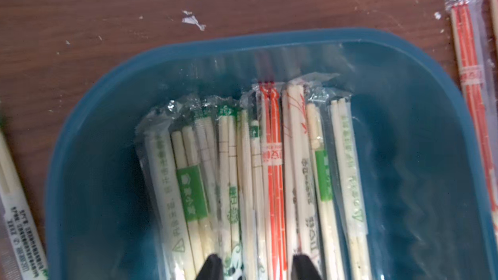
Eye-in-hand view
How much reach is still needed along the approach axis to get level with the teal storage box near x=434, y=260? about 2.2 centimetres
Which way should you move, and how far in each direction, so you point directly at the teal storage box? 8.8 centimetres right and 3.4 centimetres down
